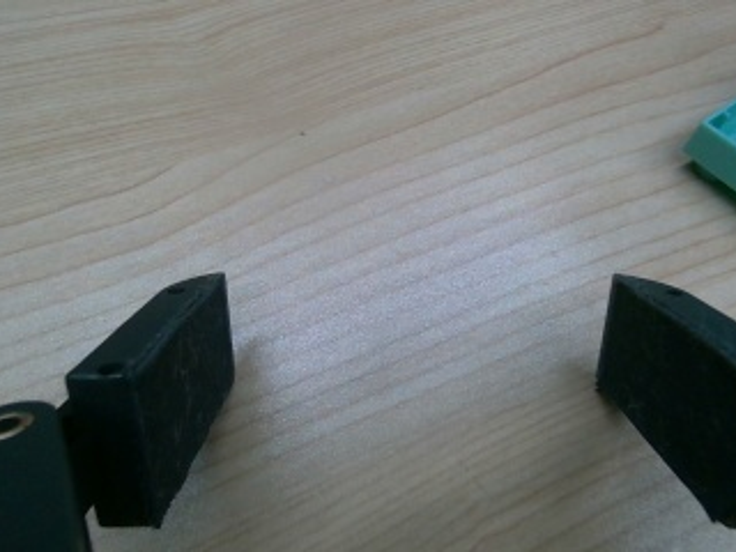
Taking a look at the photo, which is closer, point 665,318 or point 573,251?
point 665,318

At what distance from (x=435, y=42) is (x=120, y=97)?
9.5cm

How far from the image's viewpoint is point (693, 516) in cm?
9.1

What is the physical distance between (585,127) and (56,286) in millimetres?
140

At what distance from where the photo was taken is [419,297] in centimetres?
11.2

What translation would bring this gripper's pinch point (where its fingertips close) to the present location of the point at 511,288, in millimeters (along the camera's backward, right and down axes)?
(0, 23, -5)

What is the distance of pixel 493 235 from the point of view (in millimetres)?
120

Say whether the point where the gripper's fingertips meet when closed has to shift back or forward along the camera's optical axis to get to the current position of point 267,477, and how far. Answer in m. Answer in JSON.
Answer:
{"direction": "back", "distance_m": 0.019}

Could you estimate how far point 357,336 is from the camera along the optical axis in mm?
108

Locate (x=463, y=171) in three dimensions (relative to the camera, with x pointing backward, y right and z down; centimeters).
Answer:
(-13.0, 2.5, -2.7)

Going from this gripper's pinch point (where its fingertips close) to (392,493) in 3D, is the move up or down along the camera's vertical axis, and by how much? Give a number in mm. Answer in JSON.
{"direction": "down", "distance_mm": 33}

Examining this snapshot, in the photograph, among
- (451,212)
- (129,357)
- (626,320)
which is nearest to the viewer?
(129,357)

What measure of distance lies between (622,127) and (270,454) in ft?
0.41

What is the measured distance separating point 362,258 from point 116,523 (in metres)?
0.07

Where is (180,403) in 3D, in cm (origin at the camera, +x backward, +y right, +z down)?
(-6.7, -2.5, 1.7)

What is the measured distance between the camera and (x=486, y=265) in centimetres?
11.6

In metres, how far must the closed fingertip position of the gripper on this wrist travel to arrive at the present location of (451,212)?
0.03

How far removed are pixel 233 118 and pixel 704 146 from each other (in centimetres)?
12.1

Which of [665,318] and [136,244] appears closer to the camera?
[665,318]

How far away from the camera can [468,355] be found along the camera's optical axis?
106 mm

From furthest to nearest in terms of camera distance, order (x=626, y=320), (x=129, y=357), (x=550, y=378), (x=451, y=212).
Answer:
(x=451, y=212) → (x=550, y=378) → (x=626, y=320) → (x=129, y=357)

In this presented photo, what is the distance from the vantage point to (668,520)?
9.1cm

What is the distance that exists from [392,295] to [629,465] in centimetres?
5.8

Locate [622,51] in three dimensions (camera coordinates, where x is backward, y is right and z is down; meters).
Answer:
(-0.153, 0.078, -0.069)

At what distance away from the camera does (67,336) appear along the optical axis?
107 mm

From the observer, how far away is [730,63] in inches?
5.93
